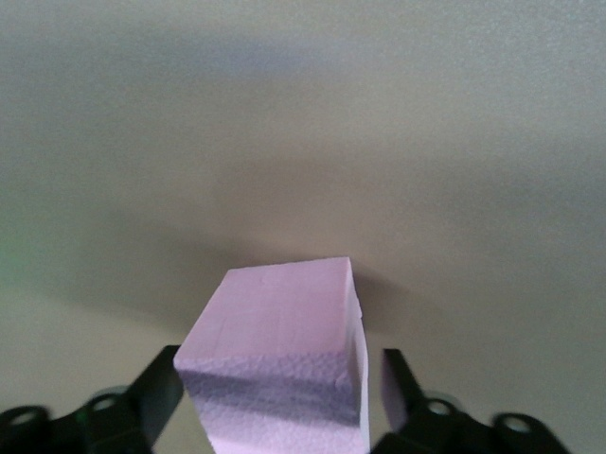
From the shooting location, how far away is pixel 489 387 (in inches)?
7.37

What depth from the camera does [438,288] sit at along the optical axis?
16.4 centimetres

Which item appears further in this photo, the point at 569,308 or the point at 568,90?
the point at 569,308

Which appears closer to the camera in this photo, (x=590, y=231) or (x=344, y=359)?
(x=344, y=359)

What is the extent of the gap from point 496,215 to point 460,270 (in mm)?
29

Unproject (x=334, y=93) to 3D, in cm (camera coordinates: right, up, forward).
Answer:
(1.0, 5.0, 13.3)

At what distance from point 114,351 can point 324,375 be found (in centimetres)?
16.0

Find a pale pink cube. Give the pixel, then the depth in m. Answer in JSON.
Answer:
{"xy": [284, 359], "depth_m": 0.113}

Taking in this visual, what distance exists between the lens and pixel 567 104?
0.407 feet

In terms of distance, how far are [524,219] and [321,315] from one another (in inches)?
3.53

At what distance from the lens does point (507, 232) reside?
14.8 centimetres

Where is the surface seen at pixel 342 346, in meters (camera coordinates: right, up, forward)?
(0.011, -0.035, 0.110)

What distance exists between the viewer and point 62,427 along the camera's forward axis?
103 millimetres

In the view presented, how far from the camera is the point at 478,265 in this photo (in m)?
0.157

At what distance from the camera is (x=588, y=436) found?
0.632 ft

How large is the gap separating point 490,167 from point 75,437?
160mm

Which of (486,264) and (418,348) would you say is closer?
(486,264)

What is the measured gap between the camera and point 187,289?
18.6 cm
